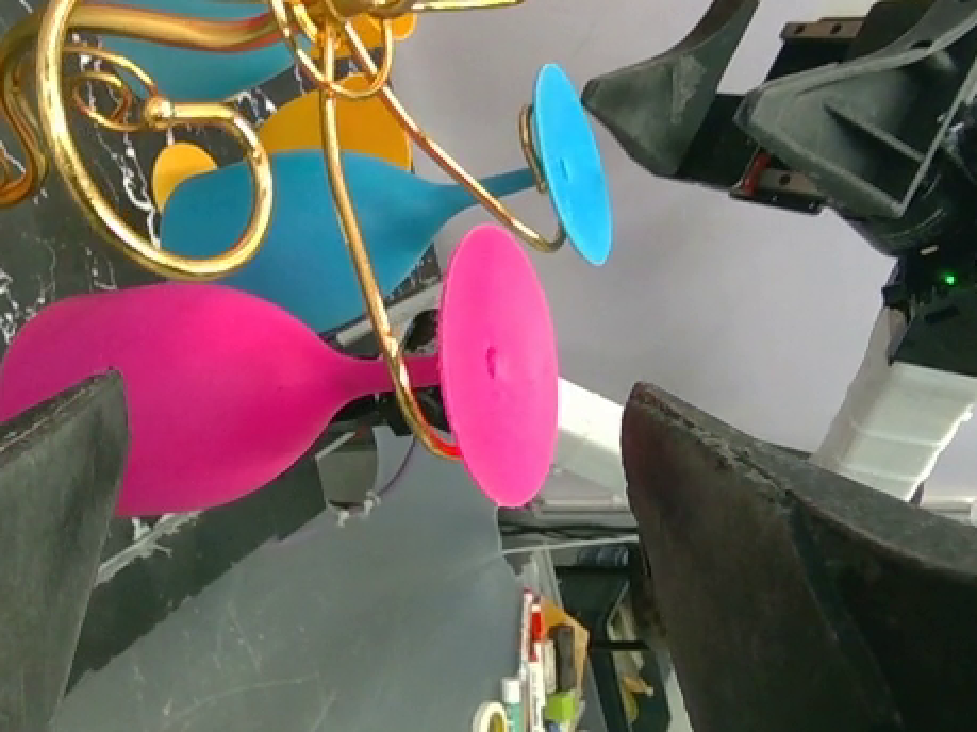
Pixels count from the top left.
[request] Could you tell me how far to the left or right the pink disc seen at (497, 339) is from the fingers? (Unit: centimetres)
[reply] From here, 3.3 cm right.
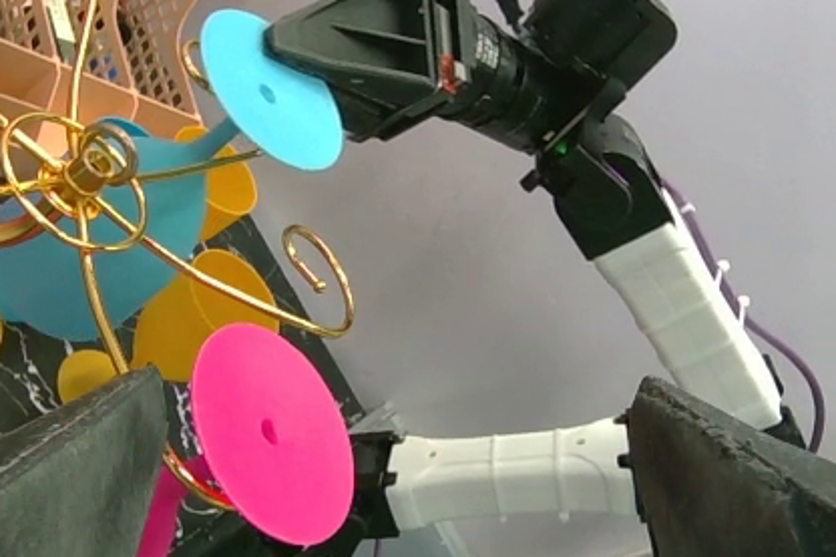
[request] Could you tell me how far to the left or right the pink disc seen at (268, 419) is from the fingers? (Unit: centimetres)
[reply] From here, 4.3 cm left.
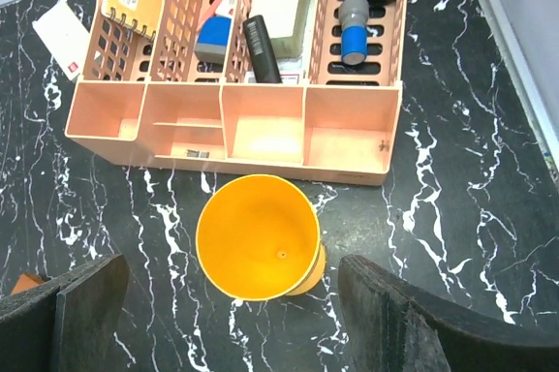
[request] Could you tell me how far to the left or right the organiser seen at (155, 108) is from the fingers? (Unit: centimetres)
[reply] From here, 8.5 cm left.
